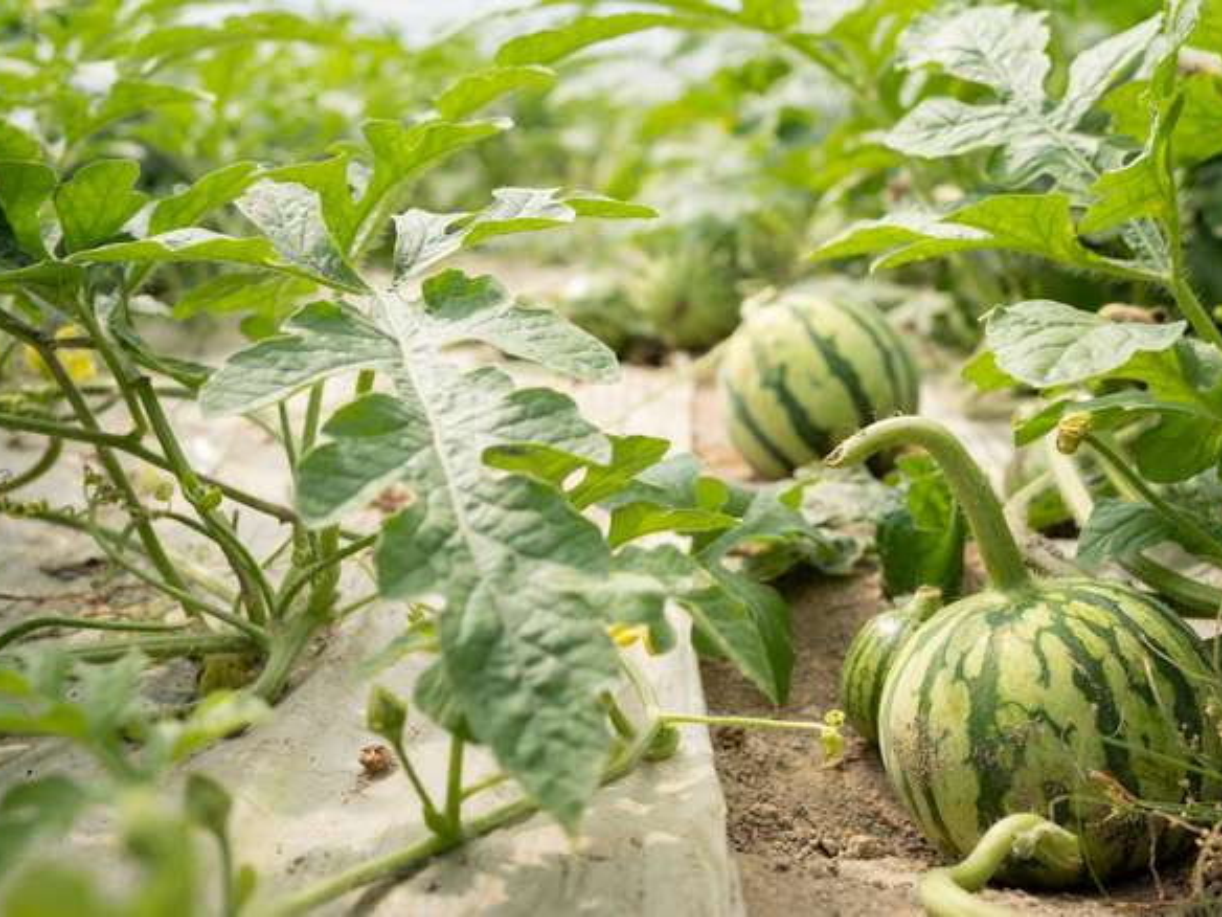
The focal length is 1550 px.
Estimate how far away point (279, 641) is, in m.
0.697
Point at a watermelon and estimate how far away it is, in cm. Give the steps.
Pixel: (1043, 702)
Edge pixels: (858, 434), (1151, 857)
Size in pixels = √((1151 - 858)² + (857 - 434)²) = 515 px
Physical size ≈ 20.5 cm
Depth = focal length · physical size / size in pixels = 1550 · 20.5 / 515 = 61.7 cm
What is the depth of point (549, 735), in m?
0.466
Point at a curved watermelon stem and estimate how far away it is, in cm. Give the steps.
Pixel: (959, 482)
Edge pixels: (875, 421), (1032, 574)
Size in pixels = √((1032 - 875)² + (574 - 421)²) = 219 px
Physical size ≈ 9.3 cm
Depth = focal length · physical size / size in pixels = 1550 · 9.3 / 219 = 65.8 cm
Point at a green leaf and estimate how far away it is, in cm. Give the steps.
Pixel: (461, 513)
Edge pixels: (344, 304), (595, 786)
Size in pixels = √((595 - 344)² + (786 - 304)²) = 543 px
Physical size ≈ 17.8 cm
Depth = focal length · physical size / size in pixels = 1550 · 17.8 / 543 = 50.8 cm
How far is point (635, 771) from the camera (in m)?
0.639
